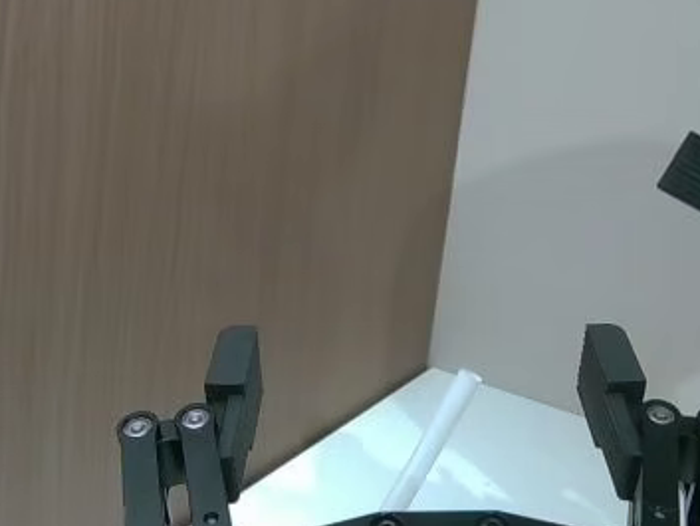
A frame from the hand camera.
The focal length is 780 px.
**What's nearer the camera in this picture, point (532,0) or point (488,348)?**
point (532,0)

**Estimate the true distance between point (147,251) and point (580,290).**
427 millimeters

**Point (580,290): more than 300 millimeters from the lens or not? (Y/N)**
Y

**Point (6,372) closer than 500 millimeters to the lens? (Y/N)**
Y

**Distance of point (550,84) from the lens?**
673 millimeters

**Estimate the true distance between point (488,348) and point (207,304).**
365 millimeters

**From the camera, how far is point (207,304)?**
480 millimeters

